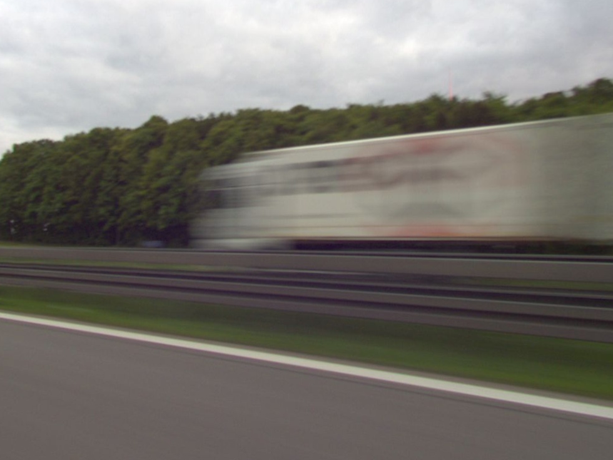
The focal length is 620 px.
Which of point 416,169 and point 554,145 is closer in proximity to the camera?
point 554,145

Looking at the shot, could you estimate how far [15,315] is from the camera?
10.6 metres

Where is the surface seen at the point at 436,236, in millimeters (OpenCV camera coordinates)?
(3162, 153, 15961)

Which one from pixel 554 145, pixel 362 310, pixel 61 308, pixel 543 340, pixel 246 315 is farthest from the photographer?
pixel 554 145

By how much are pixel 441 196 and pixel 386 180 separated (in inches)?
59.0

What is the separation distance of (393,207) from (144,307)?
8.10 metres

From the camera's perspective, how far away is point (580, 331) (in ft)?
20.4

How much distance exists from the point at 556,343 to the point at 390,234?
9.32 m

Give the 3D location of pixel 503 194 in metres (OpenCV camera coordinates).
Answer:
(4.45, -0.78, 15.00)

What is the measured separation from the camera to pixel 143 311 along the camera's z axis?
10359 millimetres

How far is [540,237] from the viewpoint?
48.1 feet

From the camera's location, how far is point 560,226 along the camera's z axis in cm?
1447

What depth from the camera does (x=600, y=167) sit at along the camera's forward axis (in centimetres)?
1406

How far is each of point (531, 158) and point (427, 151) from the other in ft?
7.86

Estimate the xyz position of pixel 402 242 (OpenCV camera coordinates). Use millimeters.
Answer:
(2524, 324, 17206)

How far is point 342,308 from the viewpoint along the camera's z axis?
7650mm

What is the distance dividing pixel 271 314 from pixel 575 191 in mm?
8596

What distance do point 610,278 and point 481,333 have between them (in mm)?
1486

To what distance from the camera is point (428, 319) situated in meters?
7.05

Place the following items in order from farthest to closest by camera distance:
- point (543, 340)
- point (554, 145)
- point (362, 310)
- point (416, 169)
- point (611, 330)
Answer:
point (416, 169), point (554, 145), point (362, 310), point (543, 340), point (611, 330)

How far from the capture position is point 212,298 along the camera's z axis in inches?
348

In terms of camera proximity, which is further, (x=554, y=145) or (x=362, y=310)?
(x=554, y=145)

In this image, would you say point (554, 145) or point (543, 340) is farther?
point (554, 145)
